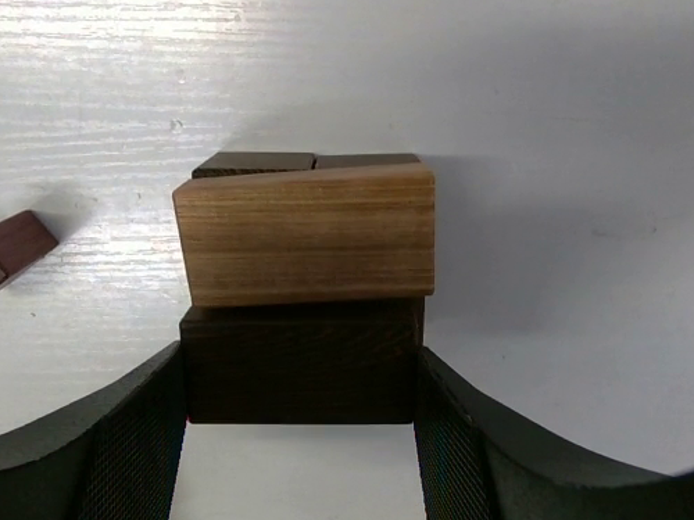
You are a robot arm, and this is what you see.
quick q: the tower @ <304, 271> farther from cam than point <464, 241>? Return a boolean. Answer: False
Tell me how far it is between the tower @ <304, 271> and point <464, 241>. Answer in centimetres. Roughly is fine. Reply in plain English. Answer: roughly 6 cm
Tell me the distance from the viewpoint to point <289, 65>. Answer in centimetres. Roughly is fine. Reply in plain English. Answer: Roughly 15 cm.
